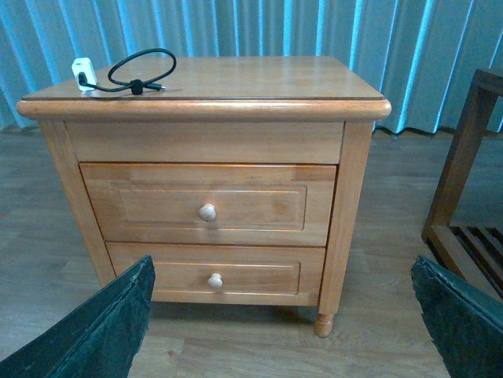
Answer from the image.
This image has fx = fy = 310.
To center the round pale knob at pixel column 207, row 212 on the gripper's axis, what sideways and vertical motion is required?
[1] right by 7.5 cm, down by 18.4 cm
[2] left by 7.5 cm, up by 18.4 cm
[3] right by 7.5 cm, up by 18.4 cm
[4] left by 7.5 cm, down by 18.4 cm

[4] left by 7.5 cm, down by 18.4 cm

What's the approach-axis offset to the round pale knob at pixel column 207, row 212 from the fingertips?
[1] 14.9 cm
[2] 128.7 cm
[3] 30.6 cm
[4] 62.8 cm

[3] 30.6 cm

